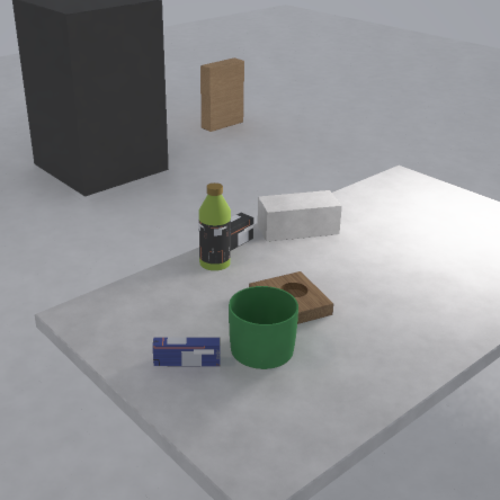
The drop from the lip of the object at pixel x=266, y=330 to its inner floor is 8.1 centimetres.
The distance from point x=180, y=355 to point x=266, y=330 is 14.1 centimetres.
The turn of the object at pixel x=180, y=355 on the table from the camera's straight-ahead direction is 87 deg.
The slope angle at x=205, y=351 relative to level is 89 deg.
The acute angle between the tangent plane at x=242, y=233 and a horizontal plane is 90 deg.
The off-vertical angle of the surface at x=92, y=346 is 90 deg.
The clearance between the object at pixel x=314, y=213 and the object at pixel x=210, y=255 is 10.4 centimetres.
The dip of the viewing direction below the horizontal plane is 30 deg.
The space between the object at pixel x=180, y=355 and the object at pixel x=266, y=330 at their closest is 1.8 centimetres.
